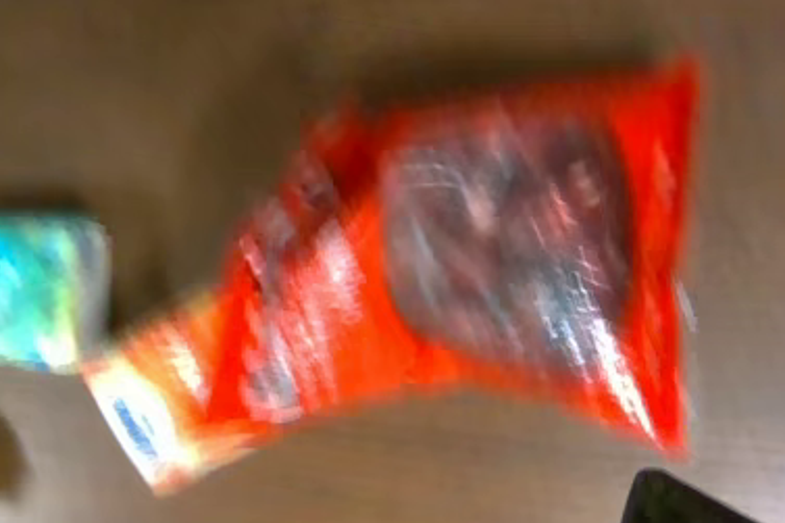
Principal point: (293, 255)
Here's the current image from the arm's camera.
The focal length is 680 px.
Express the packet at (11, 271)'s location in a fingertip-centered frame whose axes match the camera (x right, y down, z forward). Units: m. (-0.106, -0.029, 0.158)
